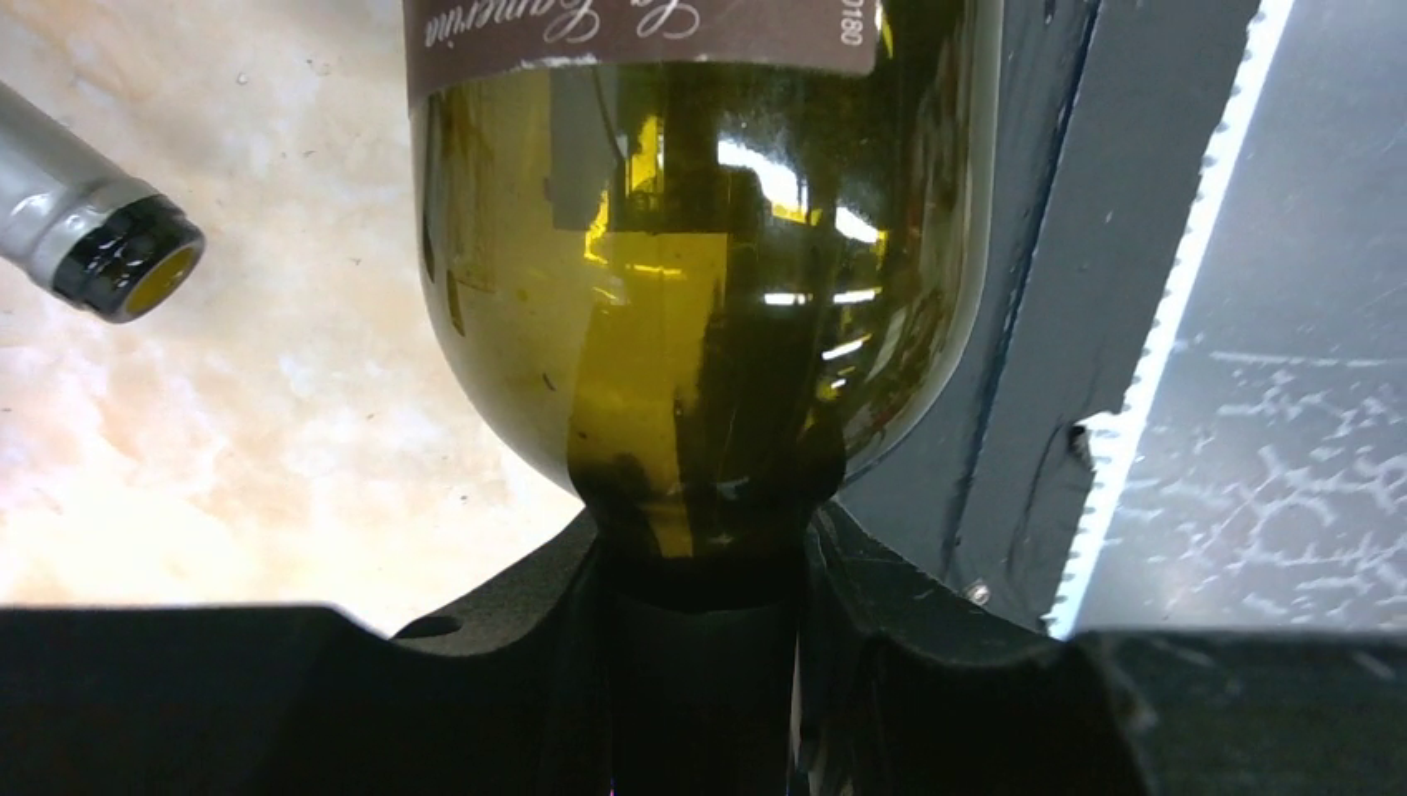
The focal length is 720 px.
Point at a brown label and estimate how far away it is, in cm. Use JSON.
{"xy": [472, 37], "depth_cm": 7.7}
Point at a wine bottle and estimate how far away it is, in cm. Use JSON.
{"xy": [705, 161], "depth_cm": 7.4}
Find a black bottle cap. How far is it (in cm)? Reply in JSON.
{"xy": [130, 264], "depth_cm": 14.4}
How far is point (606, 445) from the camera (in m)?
0.088
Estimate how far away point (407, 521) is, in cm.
24.2
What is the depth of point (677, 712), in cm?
10.3
